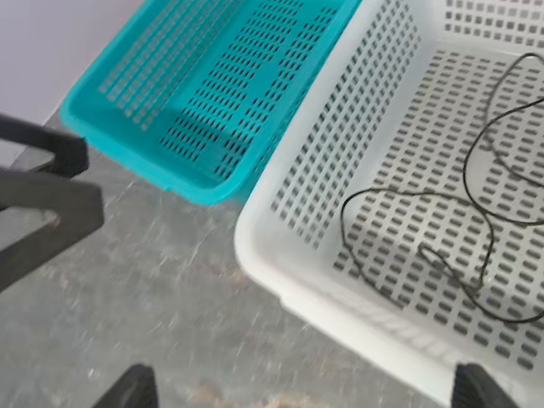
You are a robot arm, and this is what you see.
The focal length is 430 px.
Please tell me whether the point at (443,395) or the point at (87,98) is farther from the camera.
The point at (87,98).
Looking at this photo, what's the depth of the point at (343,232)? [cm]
40.3cm.
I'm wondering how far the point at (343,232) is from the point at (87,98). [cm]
31.6cm.
